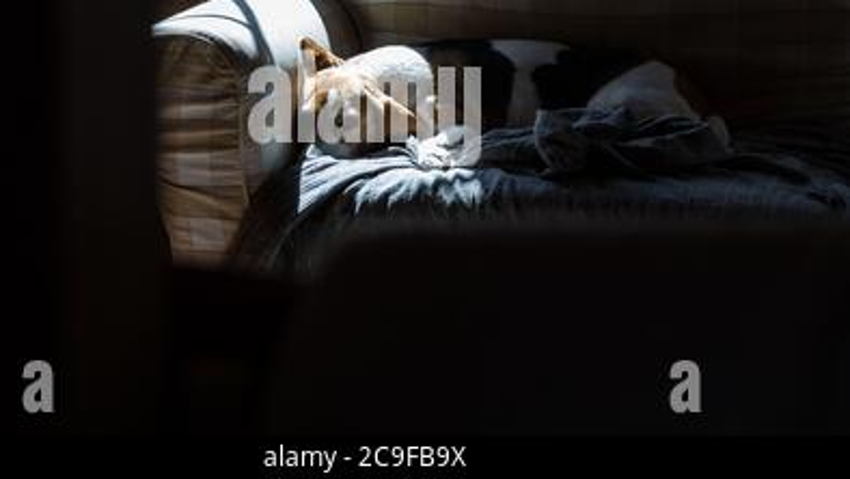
Guess the length of the dog seen at (501, 89). Roughly is fine. Tell me briefly.
Answer: 2 feet end to end.
How far does the dog seen at (501, 89) lie from the point of view of this shot? Roughly is fine. Answer in a sentence.
Answer: Its depth is about 11 feet.
